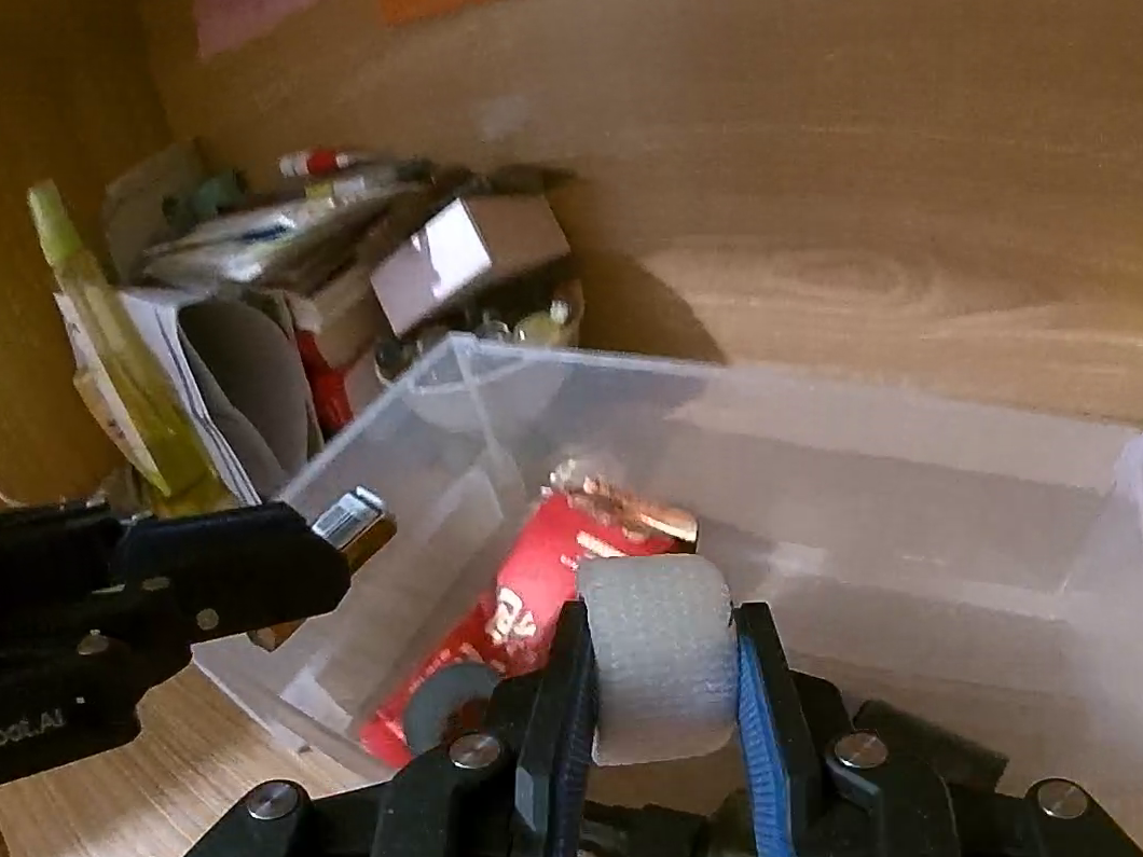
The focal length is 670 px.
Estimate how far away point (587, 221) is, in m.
0.322
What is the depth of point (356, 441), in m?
0.220
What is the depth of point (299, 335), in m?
0.297
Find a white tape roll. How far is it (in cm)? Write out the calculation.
Pixel: (660, 619)
Edges: (652, 558), (669, 759)
Span in the image = √((669 − 652)² + (759 − 558)²) = 202 px
True span ≈ 3.7 cm
Depth = focal length × true span / span in the image = 670 × 3.7 / 202 = 12.3 cm
